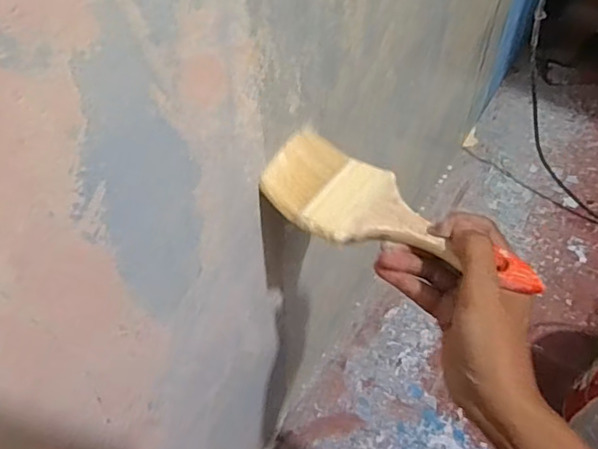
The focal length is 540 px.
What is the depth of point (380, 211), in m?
0.364
